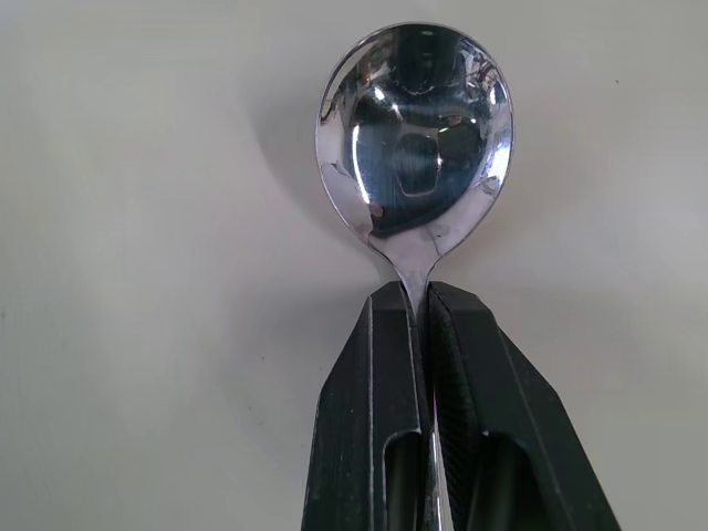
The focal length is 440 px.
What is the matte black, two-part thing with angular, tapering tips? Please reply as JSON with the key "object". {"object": "gripper jaws"}
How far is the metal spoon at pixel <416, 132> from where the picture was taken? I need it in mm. about 97 millimetres
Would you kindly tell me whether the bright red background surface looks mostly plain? The background surface does look mostly plain, but it is pale grey-white rather than bright red.
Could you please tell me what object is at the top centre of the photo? A metal spoon
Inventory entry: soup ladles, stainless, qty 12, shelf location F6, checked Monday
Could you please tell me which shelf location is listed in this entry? Shelf F6
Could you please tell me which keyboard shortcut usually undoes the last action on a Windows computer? Ctrl+Z
